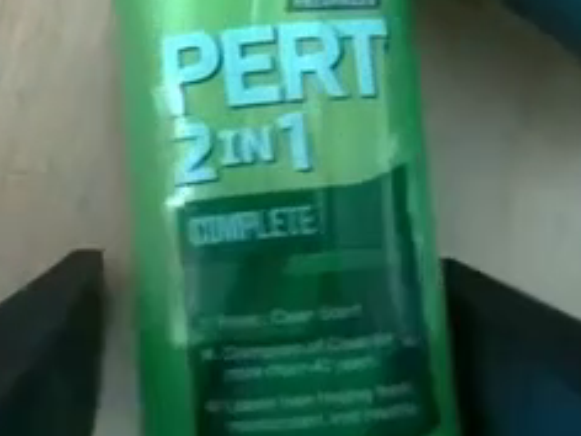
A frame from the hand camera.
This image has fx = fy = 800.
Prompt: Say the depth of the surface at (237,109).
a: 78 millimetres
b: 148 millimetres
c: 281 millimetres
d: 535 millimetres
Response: a

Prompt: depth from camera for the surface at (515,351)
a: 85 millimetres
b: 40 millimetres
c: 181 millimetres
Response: a

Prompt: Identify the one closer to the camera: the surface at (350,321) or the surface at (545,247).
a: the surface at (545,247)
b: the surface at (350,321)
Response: b

